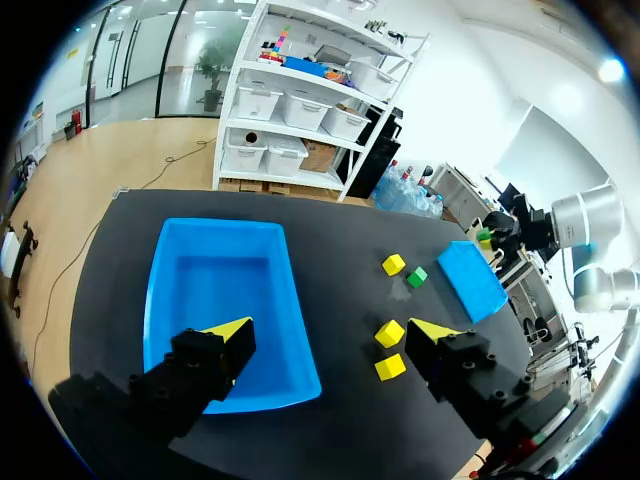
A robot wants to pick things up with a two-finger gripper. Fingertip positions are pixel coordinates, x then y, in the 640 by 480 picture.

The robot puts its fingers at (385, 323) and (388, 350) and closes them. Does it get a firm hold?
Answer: Yes

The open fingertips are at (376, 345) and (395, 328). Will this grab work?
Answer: Yes

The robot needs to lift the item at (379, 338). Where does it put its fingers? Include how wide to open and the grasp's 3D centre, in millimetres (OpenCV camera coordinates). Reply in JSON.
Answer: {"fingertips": [[374, 325], [396, 346]], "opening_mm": 52, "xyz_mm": [91, 148, 310]}

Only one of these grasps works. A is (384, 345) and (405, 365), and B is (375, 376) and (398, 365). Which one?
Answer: B

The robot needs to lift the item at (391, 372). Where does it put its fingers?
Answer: [[375, 353], [396, 382]]

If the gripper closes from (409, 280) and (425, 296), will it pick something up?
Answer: No

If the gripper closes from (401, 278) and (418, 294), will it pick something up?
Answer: No

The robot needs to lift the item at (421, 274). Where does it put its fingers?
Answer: [[406, 271], [422, 287]]

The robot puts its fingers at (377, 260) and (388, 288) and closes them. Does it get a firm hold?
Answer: No

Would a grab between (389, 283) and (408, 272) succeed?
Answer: No

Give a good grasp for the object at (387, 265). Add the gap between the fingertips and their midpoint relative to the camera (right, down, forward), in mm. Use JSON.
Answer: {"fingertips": [[386, 255], [399, 280]], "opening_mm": 66, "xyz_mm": [134, 49, 431]}

